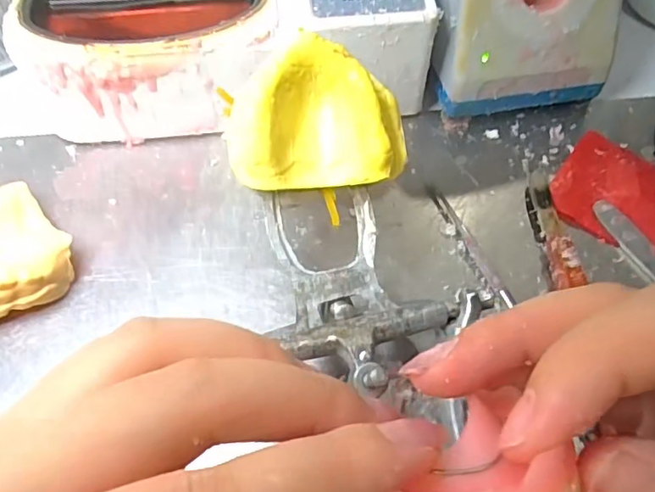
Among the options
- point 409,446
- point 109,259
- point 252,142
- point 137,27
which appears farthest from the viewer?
point 137,27

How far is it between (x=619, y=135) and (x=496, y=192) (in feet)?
0.256

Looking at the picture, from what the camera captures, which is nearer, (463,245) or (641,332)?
(641,332)

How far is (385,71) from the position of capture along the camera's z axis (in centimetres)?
25.1

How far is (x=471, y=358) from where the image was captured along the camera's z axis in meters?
0.110

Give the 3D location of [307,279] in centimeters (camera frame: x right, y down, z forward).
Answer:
(-0.7, 1.2, 19.8)

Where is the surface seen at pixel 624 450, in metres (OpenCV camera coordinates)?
(0.053, 0.037, 0.096)

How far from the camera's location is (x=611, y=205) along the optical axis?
246 mm

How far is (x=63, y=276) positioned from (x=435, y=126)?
7.41 inches

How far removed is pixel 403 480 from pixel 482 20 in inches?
8.50

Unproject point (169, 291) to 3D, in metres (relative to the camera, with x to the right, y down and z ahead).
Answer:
(-0.066, 0.019, 0.226)

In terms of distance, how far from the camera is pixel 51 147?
10.50 inches

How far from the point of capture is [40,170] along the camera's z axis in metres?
0.260

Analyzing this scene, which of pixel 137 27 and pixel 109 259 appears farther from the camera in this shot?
pixel 137 27

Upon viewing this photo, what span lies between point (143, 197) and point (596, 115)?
9.17 inches

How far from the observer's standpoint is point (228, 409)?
0.093 metres

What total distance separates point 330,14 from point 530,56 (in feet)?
0.323

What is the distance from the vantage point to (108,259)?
23.4 cm

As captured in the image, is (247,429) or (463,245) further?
(463,245)

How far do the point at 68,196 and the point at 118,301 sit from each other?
0.065 m

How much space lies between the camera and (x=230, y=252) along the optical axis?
23.6cm

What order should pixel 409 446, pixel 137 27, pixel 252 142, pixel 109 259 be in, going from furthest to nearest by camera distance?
pixel 137 27, pixel 109 259, pixel 252 142, pixel 409 446

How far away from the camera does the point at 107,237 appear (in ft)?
0.788
